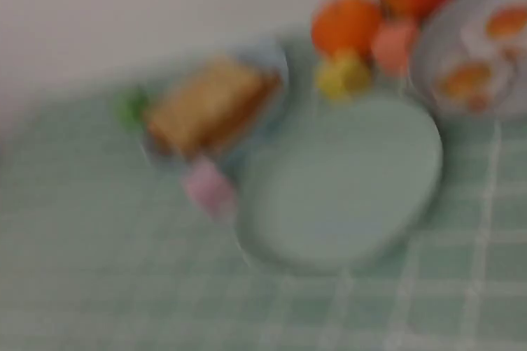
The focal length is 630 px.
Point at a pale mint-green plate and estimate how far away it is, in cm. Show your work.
Pixel: (338, 188)
Opposite edges: (244, 251), (436, 128)
Size in pixels = √((436 - 244)² + (251 - 128)²) = 228 px
Physical size ≈ 18.4 cm
Distance = focal length · physical size / size in pixels = 630 · 18.4 / 228 = 50.8 cm
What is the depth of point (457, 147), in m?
0.491
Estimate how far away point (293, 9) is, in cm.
72.5
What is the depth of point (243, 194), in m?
0.559
